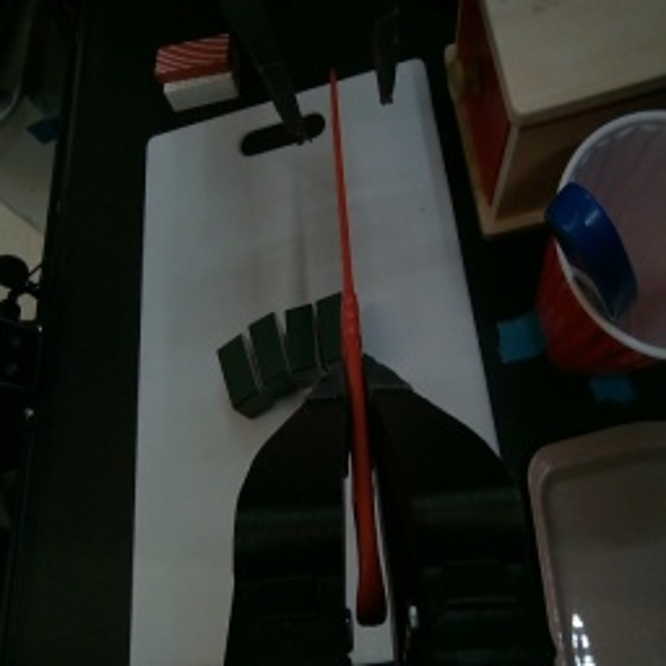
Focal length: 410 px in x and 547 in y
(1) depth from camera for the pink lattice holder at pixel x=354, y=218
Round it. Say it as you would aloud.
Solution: can't see any pink lattice holder
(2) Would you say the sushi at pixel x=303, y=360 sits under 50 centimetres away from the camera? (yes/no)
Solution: yes
